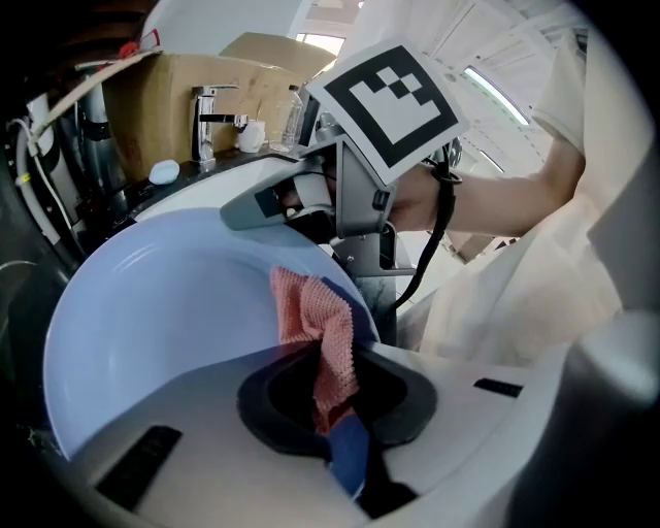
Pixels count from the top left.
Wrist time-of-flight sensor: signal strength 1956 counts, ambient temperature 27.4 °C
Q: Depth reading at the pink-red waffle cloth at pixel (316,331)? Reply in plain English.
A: 8.3 centimeters, roughly.
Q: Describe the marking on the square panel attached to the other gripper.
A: It has a black-and-white blocky pattern, like a fiducial marker.
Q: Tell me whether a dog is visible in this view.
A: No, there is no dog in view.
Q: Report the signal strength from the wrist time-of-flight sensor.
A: The signal strength is 1956 counts.
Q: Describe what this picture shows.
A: A gripper holds a pinkish-red textured cloth beside a large pale blue basin, while a person's arm works a second gripper near a sink with a chrome faucet.
